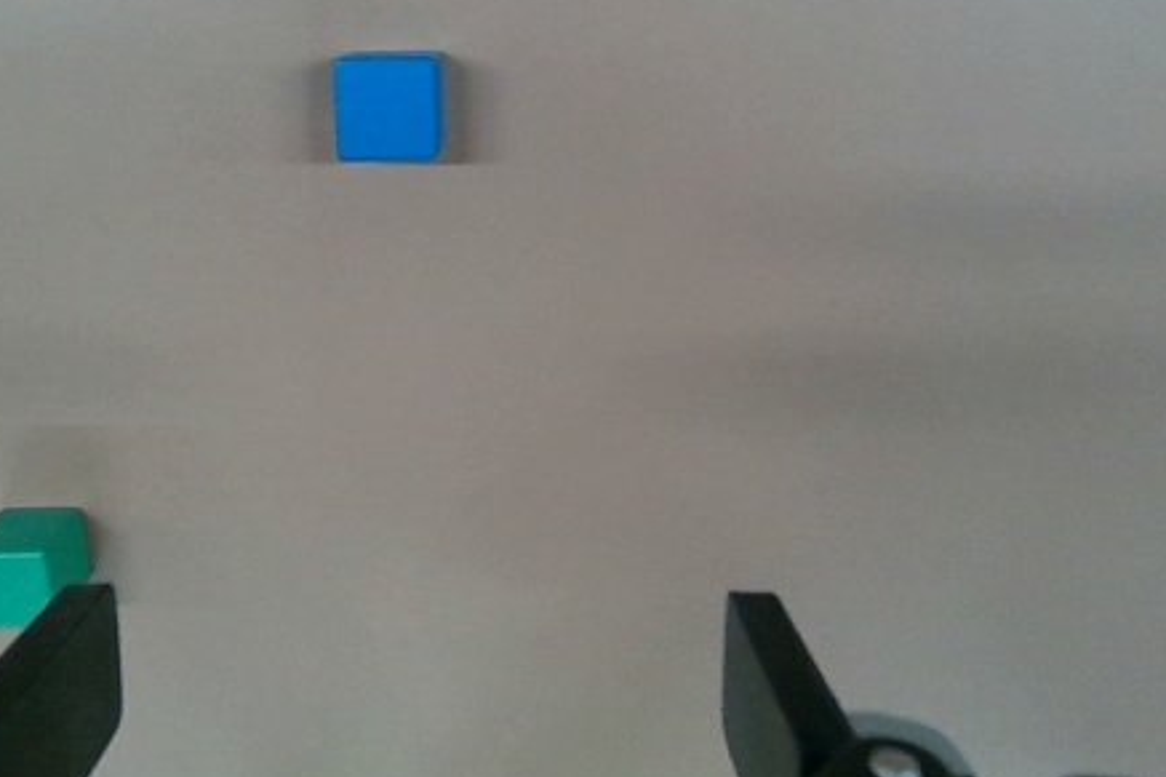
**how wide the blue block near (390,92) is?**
A gripper closing on the blue block near (390,92) needs an opening of about 53 mm.

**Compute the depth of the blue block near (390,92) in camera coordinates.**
The z-distance from the camera to the blue block near (390,92) is 497 mm.

